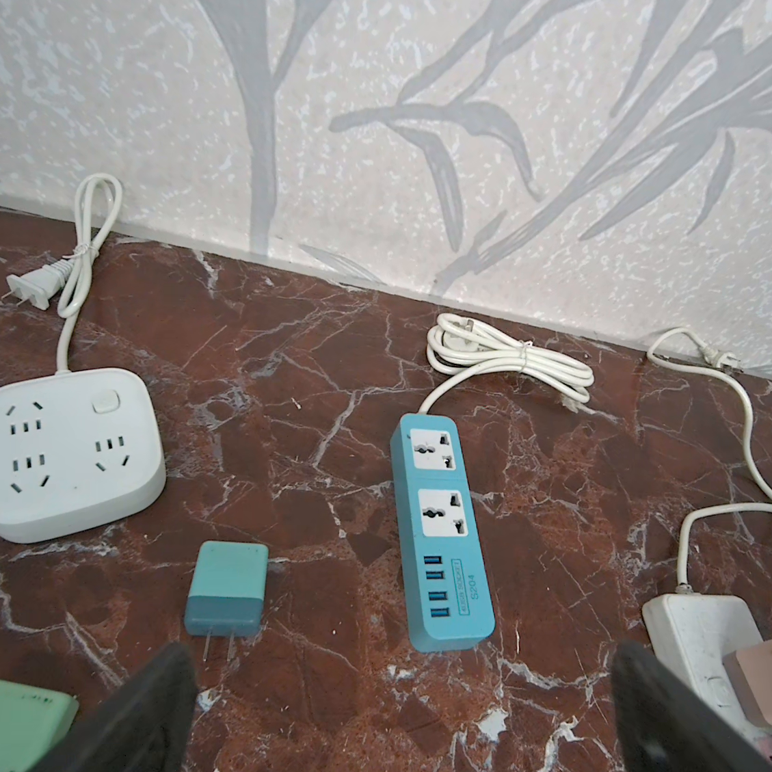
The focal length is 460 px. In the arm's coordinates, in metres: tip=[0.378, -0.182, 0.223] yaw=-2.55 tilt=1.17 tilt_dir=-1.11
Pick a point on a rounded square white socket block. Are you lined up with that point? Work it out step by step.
Rounded square white socket block: pixel (65, 455)
Spot straight below the gripper: (286, 764)
Offset right in the image ≈ -0.157 m
Offset up in the image ≈ 0.141 m
Image right, in the arm's axes = (cos(yaw), sin(yaw)) = (cos(-2.55), sin(-2.55)) = (-0.830, -0.558)
Image up, in the arm's axes = (-sin(yaw), cos(yaw)) = (0.558, -0.830)
Move = offset right × image right + offset up × image up = -0.157 × (-0.830, -0.558) + 0.141 × (0.558, -0.830) = (0.209, -0.029) m
Target = tip + move = (0.378, -0.182) + (0.209, -0.029) = (0.587, -0.211) m
Length of the move = √(0.209² + (-0.029)²) = 0.211 m
Lined up (within 0.02 m)? 0.211 ≥ 0.02, so no
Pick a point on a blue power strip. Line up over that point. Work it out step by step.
Blue power strip: pixel (441, 532)
Spot straight below the gripper: (286, 764)
Offset right in the image ≈ 0.085 m
Offset up in the image ≈ 0.121 m
Image right, in the arm's axes = (cos(yaw), sin(yaw)) = (cos(-2.55), sin(-2.55)) = (-0.830, -0.558)
Image up, in the arm's axes = (-sin(yaw), cos(yaw)) = (0.558, -0.830)
Move = offset right × image right + offset up × image up = 0.085 × (-0.830, -0.558) + 0.121 × (0.558, -0.830) = (-0.003, -0.148) m
Target = tip + move = (0.378, -0.182) + (-0.003, -0.148) = (0.375, -0.330) m
Length of the move = √((-0.003)² + (-0.148)²) = 0.148 m
Lined up to begin with (within 0.02 m)? 0.148 ≥ 0.02, so no
